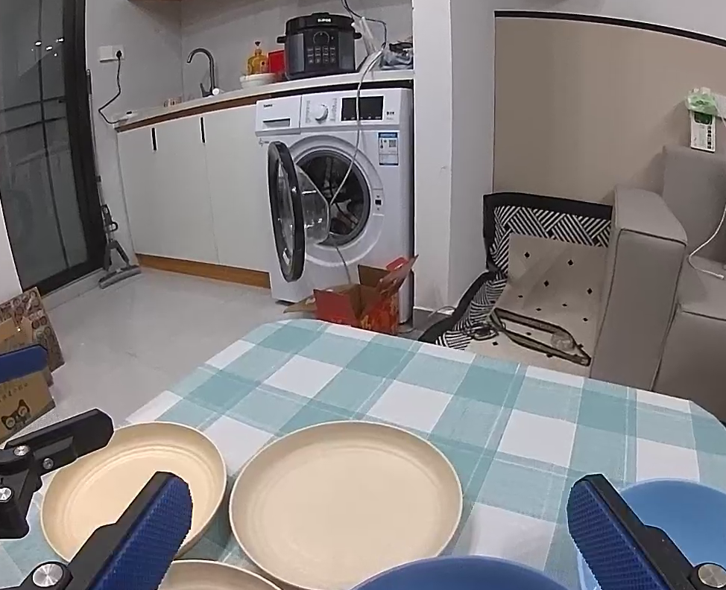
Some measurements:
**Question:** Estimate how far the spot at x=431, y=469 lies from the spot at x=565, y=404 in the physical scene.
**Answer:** 203mm

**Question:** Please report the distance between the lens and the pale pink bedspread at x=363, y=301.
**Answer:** not visible

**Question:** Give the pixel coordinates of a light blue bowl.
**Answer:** x=709, y=536

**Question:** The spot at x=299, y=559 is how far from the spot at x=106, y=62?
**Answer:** 2733mm

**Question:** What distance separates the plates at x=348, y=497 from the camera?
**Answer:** 384mm

